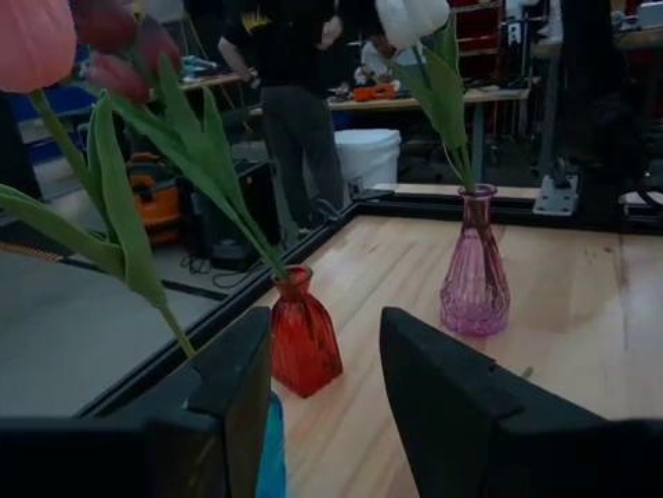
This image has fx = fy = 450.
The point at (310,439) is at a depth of 0.360 metres.
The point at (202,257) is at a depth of 2.703 metres.
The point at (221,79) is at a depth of 3.757 metres.
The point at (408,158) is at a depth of 3.556 metres.
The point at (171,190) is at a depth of 2.746 metres.
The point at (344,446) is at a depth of 0.351 metres.
